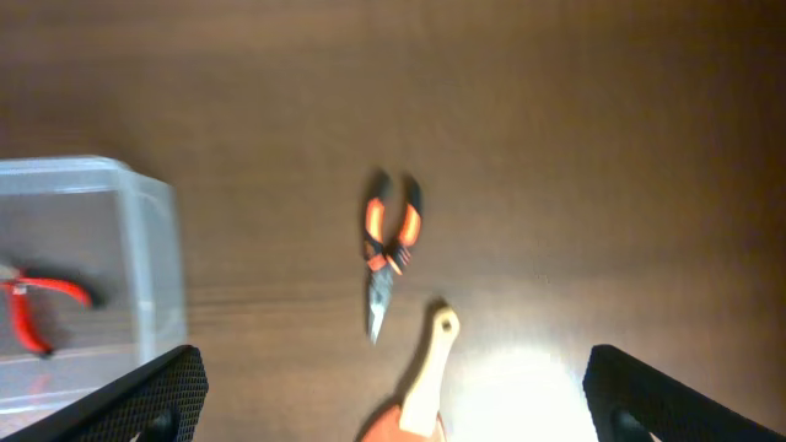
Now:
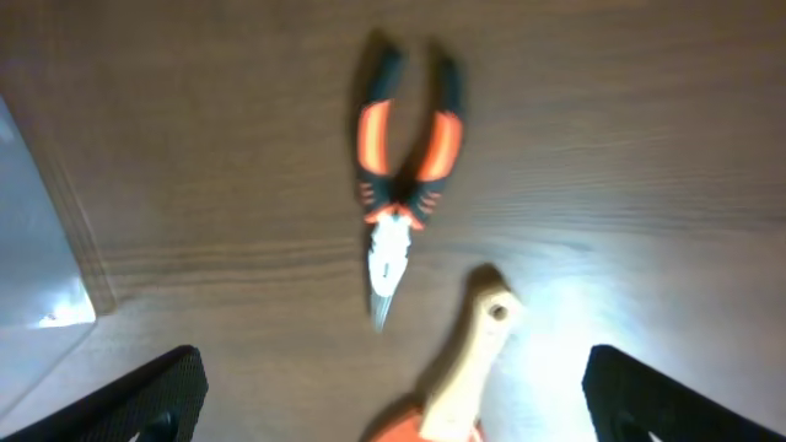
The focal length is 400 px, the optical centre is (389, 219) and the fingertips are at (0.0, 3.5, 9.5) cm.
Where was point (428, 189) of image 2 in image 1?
[404, 249]
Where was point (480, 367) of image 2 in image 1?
[438, 366]
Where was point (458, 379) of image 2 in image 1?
[422, 375]
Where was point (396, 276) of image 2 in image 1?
[385, 304]
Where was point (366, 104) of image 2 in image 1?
[371, 200]
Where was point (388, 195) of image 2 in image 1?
[382, 252]
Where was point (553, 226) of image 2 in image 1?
[478, 274]
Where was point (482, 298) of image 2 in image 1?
[436, 318]
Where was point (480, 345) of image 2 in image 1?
[436, 351]
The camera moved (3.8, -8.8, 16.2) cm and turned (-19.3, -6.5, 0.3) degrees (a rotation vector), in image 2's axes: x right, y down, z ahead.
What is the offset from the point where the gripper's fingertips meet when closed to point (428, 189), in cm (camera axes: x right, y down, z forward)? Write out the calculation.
Match in image 1: (404, 249)
Lens distortion: small
Corrected for the turn = (404, 249) rotated by (19.3, 6.5, -0.3) degrees = (451, 111)
Shift in y = 111 - 189 = -78 px
Pixels from centre = 111 - 219 = -108 px
Depth = (focal length * move down - pixels from centre * move ahead) / shift = (400 * (-8.8) - (-108) * 16.2) / (-78) = (-3520 - (-1749.6)) / (-78) = -1770.4 / (-78) = 22.7 cm
Right of the camera = (x - centre x) * depth / focal length = (428 - 389) * 22.7 / 400 = 2.2 cm
Down from the camera = (y - centre y) * depth / focal length = (189 - 219) * 22.7 / 400 = -1.7 cm
Offset = (right, down, depth) - fingertips = (2.2, -1.7, 22.7) - (0.0, 3.5, 9.5) = (2.2, -5.2, 13.2) cm
Between the fingers? no
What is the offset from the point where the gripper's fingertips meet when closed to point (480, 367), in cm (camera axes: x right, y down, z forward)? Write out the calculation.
Match in image 1: (438, 366)
Lens distortion: small
Corrected for the turn = (438, 366) rotated by (19.3, 6.5, -0.3) degrees = (481, 226)
Shift in y = 226 - 367 = -141 px
Pixels from centre = 226 - 219 = 7 px
Depth = (focal length * move down - pixels from centre * move ahead) / shift = (400 * (-8.8) - 7 * 16.2) / (-141) = (-3520 - 113.4) / (-141) = -3633.4 / (-141) = 25.8 cm
Right of the camera = (x - centre x) * depth / focal length = (480 - 389) * 25.8 / 400 = 5.9 cm
Down from the camera = (y - centre y) * depth / focal length = (367 - 219) * 25.8 / 400 = 9.5 cm
Offset = (right, down, depth) - fingertips = (5.9, 9.5, 25.8) - (0.0, 3.5, 9.5) = (5.9, 6.0, 16.3) cm
Between the fingers? no
